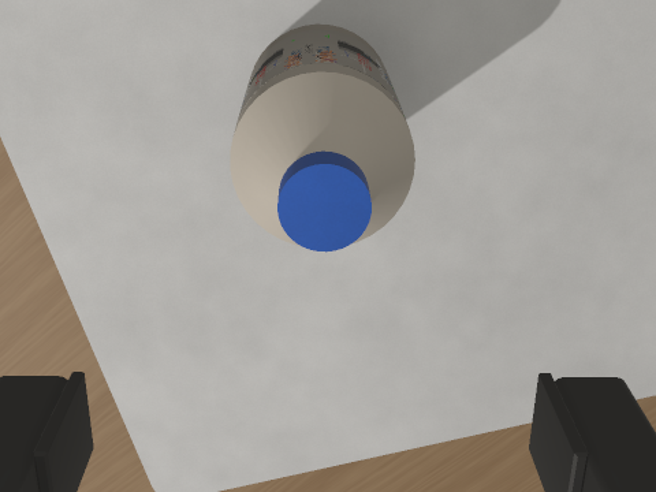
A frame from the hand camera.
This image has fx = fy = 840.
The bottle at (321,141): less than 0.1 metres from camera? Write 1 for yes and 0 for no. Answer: 0
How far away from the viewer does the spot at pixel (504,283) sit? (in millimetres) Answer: 443 millimetres
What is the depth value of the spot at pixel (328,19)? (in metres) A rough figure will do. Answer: 0.39 metres
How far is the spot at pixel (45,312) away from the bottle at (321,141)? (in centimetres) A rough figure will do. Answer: 24 centimetres
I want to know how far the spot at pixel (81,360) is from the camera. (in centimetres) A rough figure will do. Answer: 46 centimetres
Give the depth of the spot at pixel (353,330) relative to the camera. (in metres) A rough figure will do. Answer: 0.45 metres
